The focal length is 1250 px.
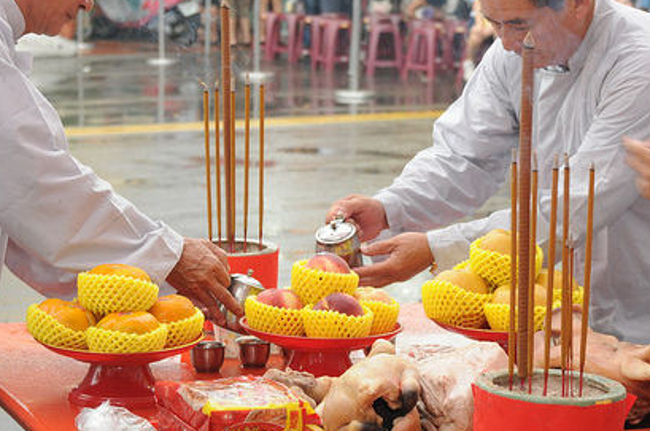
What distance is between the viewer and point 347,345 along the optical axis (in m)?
2.08

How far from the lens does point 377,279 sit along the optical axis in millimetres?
2469

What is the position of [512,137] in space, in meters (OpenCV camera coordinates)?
(0.44, -0.18, 2.91)

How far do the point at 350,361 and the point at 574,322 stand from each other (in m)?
0.40

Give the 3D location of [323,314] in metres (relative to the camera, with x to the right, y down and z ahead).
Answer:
(0.00, 0.16, 2.05)

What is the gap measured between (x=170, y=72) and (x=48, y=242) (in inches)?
448

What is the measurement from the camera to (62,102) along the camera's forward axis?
11382 millimetres

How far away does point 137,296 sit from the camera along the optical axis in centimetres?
200

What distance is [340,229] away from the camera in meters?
2.47

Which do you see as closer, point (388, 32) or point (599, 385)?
point (599, 385)

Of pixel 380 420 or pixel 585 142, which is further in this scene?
pixel 585 142

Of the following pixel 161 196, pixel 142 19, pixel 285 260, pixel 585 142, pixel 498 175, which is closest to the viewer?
pixel 585 142

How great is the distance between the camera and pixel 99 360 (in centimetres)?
196

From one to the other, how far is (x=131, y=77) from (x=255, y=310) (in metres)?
11.6

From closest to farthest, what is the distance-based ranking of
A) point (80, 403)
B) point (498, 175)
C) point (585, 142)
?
point (80, 403) < point (585, 142) < point (498, 175)

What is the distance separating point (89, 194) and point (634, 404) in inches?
39.2

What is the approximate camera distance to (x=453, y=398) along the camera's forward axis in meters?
1.78

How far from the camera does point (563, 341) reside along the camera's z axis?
59.5 inches

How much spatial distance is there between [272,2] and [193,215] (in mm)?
7724

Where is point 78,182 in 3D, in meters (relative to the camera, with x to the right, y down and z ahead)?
(-0.43, -0.06, 2.19)

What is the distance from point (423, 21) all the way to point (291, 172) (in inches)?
221

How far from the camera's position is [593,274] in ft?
8.38
